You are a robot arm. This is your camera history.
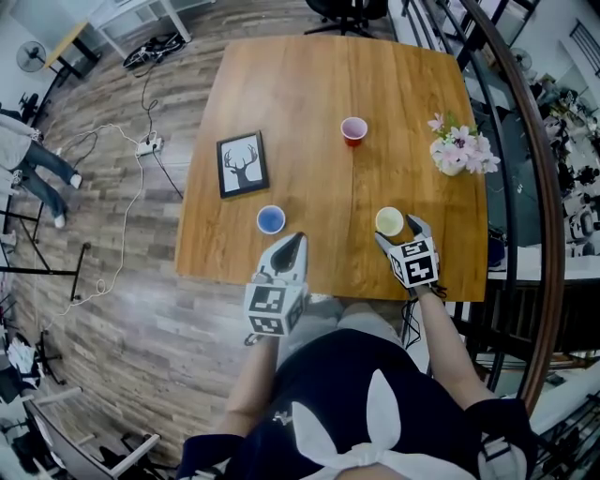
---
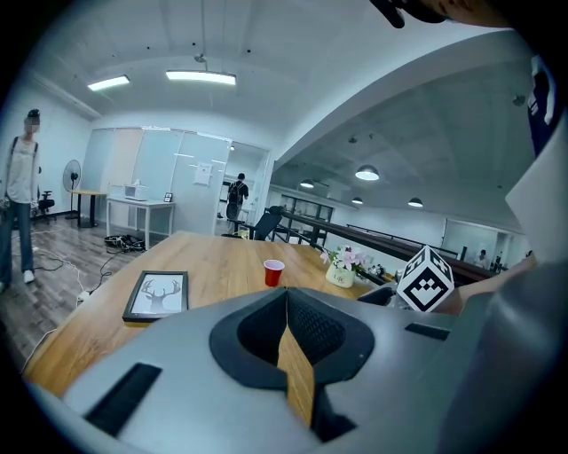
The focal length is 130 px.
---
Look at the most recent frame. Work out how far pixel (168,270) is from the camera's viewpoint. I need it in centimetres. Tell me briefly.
Looks like 37 cm.
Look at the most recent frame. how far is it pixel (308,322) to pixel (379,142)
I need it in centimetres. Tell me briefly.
Approximately 406 cm.
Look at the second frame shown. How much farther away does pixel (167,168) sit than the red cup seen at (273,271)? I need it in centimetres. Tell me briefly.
The gap is 187 cm.
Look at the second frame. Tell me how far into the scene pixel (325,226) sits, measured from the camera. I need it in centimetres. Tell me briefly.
Around 115 cm.
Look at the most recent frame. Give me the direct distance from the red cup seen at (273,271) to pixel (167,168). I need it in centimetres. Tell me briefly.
Roughly 349 cm.
